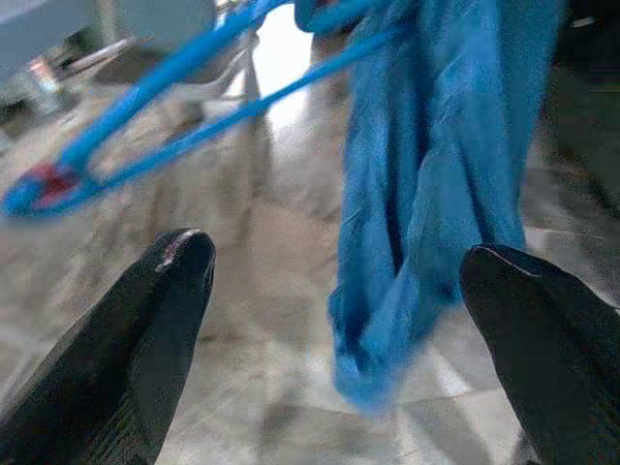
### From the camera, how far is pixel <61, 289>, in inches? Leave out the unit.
37.8

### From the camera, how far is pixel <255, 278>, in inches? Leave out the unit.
39.3

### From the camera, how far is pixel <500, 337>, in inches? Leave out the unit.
3.3

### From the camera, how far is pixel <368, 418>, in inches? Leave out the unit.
31.5

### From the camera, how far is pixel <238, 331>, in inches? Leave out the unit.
35.6

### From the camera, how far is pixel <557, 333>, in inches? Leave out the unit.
2.6

